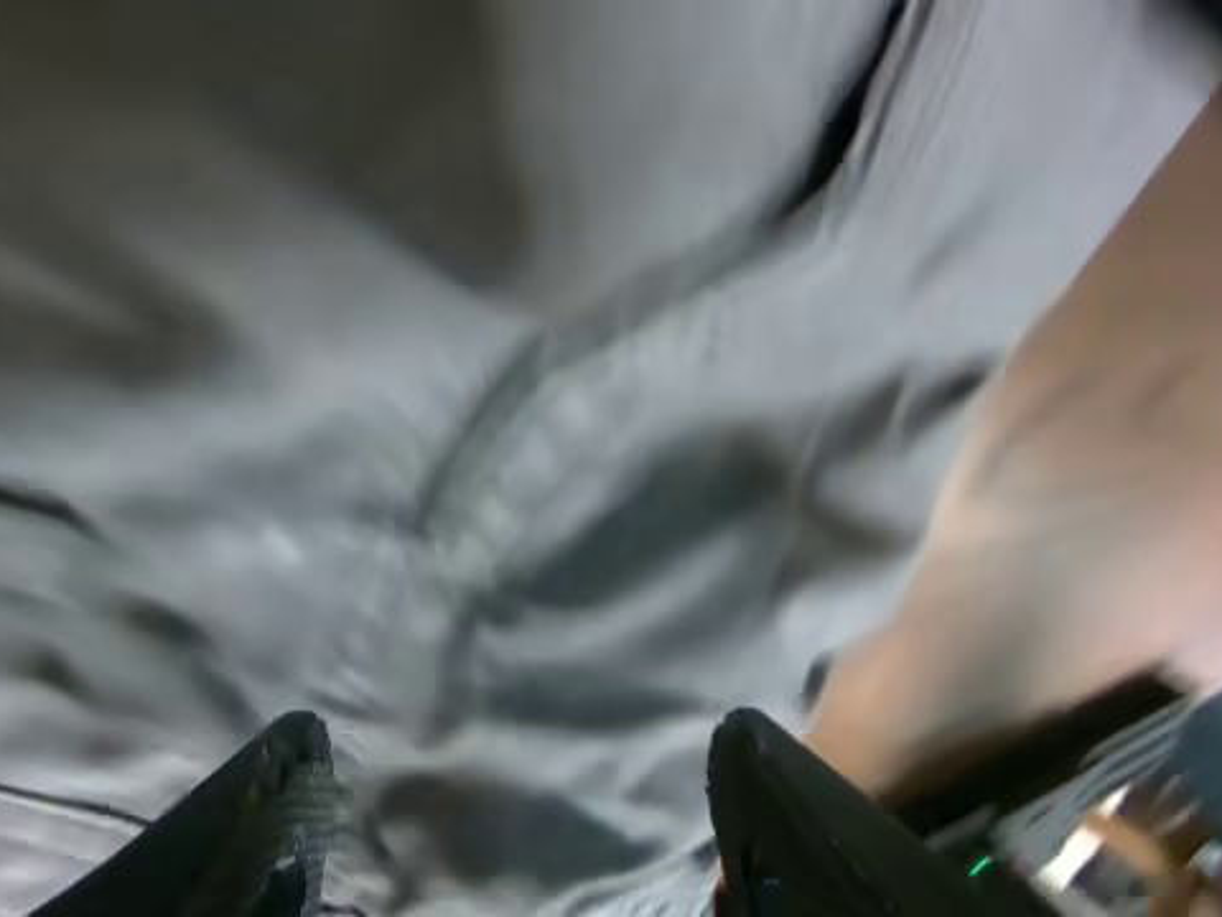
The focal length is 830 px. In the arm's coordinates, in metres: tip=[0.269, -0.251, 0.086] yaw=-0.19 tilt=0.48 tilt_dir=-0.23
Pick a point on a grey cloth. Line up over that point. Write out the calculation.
Grey cloth: pixel (316, 365)
Going straight down, the gripper lands at: (305, 436)
Gap right in the image: about 0.004 m
Gap up in the image: about 0.015 m
Image right, in the arm's axes = (cos(yaw), sin(yaw)) = (cos(-0.19), sin(-0.19)) = (0.982, -0.189)
Image up, in the arm's axes = (-sin(yaw), cos(yaw)) = (0.189, 0.982)
Move = gap right * image right + gap up * image up = 0.004 * (0.982, -0.189) + 0.015 * (0.189, 0.982) = (0.007, 0.014) m
New position = tip + move = (0.269, -0.251) + (0.007, 0.014) = (0.276, -0.237) m
Distance to move = sqrt(0.007^2 + 0.014^2) = 0.016 m
Lined up already (within 0.02 m)? 0.016 < 0.02, so yes
